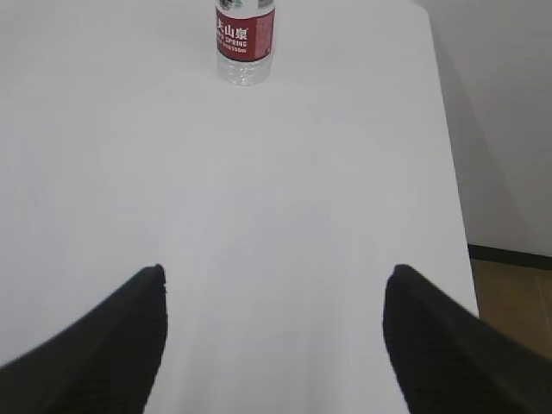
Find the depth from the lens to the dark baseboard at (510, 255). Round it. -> 47 in from the camera.
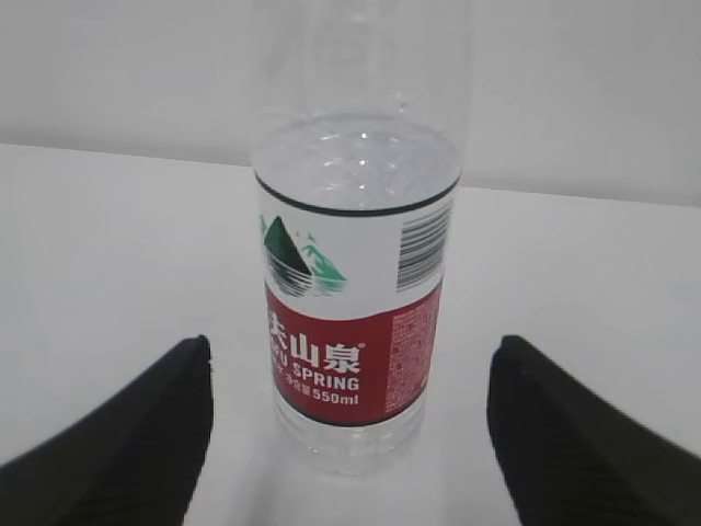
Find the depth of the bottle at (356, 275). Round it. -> 6 in from the camera.
